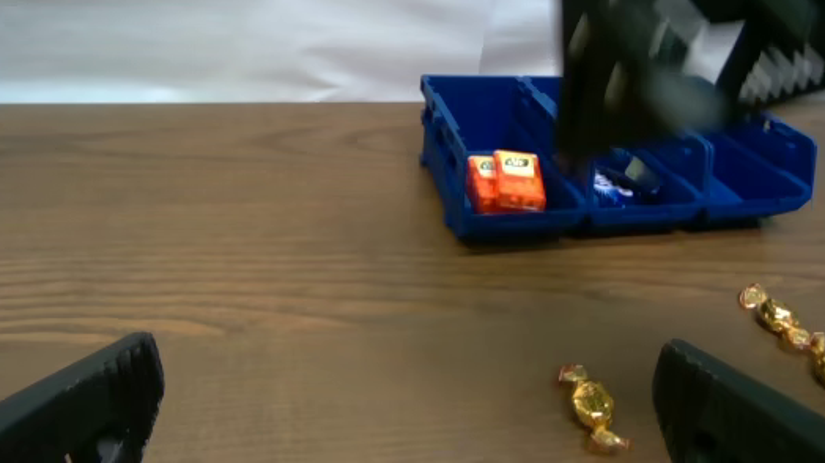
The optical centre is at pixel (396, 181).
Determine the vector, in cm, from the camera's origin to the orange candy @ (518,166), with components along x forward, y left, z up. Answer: (40.6, -9.7, 1.2)
